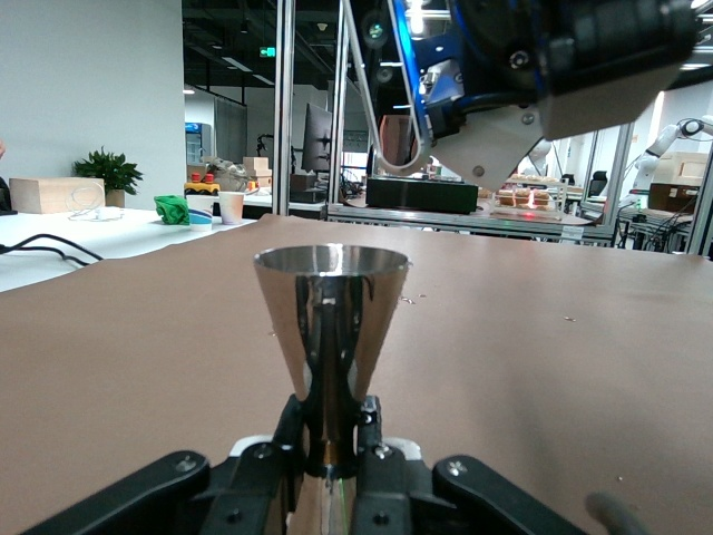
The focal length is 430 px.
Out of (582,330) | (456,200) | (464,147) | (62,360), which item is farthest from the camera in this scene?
(456,200)

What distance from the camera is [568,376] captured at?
0.391m

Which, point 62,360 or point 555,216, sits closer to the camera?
point 62,360

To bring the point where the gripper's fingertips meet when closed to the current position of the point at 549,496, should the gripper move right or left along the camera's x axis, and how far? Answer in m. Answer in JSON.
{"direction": "right", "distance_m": 0.117}

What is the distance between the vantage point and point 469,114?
219 millimetres

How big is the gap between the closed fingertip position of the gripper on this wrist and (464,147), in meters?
0.162

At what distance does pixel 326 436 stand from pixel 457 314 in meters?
0.434

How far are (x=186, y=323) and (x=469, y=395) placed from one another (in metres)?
0.294

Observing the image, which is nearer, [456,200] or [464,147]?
[464,147]

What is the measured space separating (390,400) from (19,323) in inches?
14.62

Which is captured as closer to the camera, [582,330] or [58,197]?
[582,330]

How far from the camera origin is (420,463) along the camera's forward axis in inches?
4.88

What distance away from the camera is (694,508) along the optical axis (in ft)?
0.781

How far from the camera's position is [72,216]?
1.152 m

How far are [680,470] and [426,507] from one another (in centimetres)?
25.4

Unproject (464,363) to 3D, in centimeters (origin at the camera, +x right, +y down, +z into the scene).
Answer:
(9.7, 8.6, 40.3)

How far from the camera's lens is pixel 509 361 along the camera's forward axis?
1.353 feet

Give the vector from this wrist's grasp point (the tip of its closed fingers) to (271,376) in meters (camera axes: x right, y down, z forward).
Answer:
(-0.062, 0.023, 0.189)

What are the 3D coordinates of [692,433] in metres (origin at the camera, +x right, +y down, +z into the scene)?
(0.241, 0.117, 0.311)

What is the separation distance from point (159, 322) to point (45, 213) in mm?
1003

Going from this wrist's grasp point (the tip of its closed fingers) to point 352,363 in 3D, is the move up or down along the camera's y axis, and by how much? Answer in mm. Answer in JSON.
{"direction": "up", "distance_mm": 37}

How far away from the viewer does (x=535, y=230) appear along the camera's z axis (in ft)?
5.923

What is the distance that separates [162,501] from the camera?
99 millimetres

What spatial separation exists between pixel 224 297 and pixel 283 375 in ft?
0.734

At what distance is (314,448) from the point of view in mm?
132

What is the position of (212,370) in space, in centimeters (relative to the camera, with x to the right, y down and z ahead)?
(-12.2, 8.1, 35.5)

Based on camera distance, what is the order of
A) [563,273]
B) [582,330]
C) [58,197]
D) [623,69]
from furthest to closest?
[58,197], [563,273], [582,330], [623,69]
